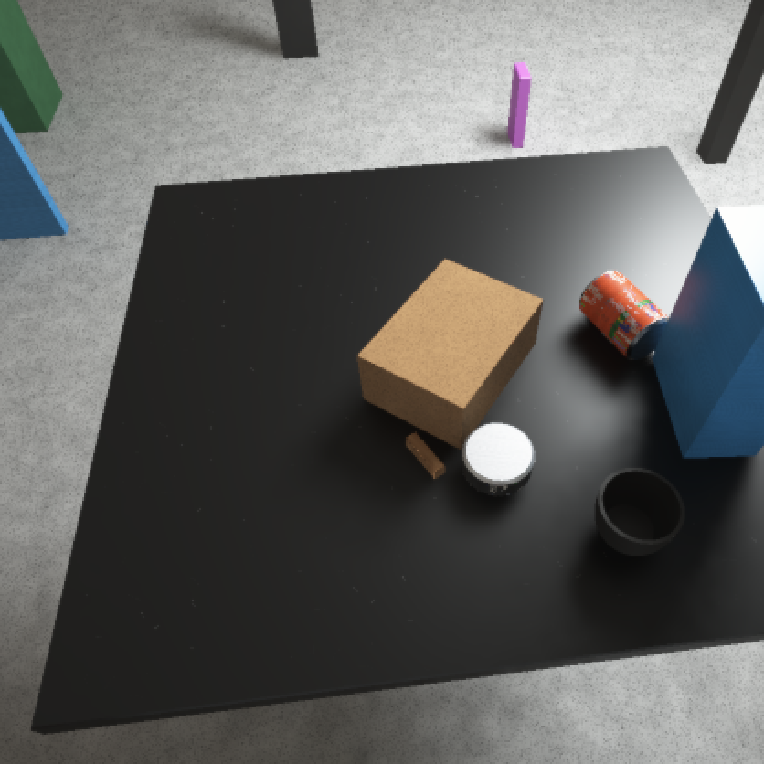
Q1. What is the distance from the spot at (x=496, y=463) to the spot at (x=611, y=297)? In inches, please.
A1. 11 inches

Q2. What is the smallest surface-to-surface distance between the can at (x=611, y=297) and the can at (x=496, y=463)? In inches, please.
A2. 8 inches

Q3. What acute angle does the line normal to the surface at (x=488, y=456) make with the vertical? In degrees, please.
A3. 0 deg

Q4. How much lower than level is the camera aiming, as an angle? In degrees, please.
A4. 52 deg

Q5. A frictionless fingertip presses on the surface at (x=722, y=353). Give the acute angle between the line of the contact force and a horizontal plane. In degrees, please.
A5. 0 deg

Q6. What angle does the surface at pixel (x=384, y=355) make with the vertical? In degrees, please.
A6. 89 deg

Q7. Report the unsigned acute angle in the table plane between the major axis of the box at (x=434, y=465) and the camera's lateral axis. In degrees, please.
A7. 56 deg

